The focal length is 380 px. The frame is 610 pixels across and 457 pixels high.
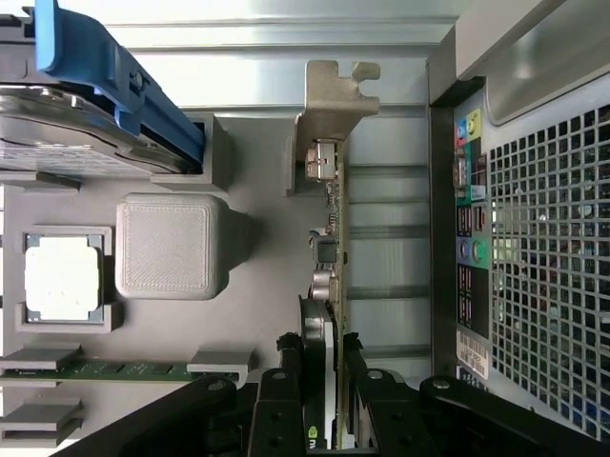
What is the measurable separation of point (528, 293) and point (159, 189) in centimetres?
20.8

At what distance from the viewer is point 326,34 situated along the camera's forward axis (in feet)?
0.80

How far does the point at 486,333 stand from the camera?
19.6cm

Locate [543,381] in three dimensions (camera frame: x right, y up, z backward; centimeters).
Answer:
(9.9, -6.1, -15.3)

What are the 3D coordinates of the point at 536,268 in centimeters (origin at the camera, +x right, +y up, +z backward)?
(9.7, -1.5, -15.5)

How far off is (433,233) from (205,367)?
6.20 inches

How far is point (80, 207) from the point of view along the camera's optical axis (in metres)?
0.23

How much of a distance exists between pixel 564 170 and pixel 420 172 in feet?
0.36

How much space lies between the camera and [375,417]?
8.4 cm

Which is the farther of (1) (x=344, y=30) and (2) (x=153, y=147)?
(1) (x=344, y=30)

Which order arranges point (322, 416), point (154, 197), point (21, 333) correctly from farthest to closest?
point (21, 333), point (322, 416), point (154, 197)

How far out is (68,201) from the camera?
235 mm

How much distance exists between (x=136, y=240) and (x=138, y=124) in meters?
0.04

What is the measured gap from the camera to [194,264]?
9.9cm

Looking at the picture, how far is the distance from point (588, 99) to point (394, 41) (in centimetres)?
14.6

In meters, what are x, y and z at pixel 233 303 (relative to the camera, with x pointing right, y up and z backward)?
(-0.045, -0.045, -0.240)

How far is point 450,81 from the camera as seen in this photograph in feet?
0.66

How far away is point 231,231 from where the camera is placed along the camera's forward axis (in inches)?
5.07

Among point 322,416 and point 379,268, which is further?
point 379,268

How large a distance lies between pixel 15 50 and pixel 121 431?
0.09m

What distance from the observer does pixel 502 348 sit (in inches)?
7.13

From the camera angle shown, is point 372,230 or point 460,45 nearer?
point 460,45

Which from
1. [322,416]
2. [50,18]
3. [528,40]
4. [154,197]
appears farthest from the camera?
[528,40]
